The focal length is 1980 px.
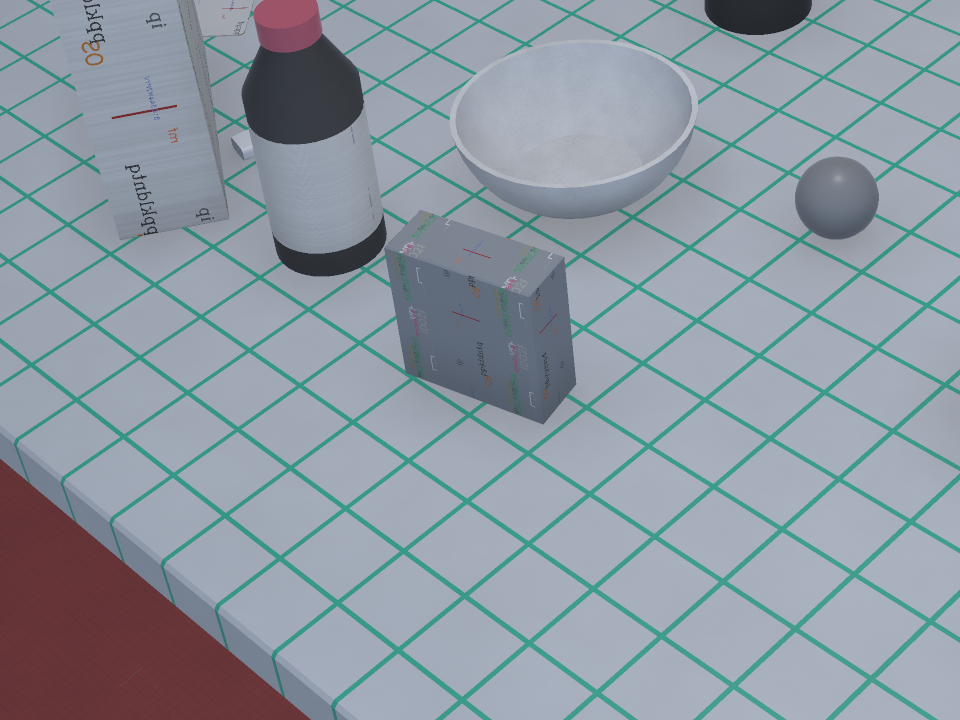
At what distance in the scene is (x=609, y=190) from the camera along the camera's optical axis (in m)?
0.94

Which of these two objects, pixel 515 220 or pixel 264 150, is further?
pixel 515 220

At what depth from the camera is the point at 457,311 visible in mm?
867

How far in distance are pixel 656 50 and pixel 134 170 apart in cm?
29.9

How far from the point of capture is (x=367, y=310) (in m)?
0.96

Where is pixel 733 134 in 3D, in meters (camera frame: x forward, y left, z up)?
(1.028, -0.132, 0.117)

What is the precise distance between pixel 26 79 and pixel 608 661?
0.54 m

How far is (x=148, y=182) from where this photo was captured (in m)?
0.99

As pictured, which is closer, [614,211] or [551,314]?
[551,314]

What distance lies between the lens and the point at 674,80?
1000 millimetres

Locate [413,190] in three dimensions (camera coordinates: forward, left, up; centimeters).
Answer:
(102.1, 3.4, 8.8)

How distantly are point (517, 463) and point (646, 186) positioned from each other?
0.17 m

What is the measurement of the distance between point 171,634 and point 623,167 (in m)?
0.79

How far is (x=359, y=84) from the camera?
0.93 metres

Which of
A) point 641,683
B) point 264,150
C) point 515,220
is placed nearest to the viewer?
point 641,683

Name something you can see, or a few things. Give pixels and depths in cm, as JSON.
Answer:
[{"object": "box", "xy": [482, 315], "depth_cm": 85.9}, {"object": "ball", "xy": [836, 198], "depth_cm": 93.1}]

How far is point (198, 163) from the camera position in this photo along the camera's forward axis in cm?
99.1

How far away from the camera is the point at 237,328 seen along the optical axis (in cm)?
95.6
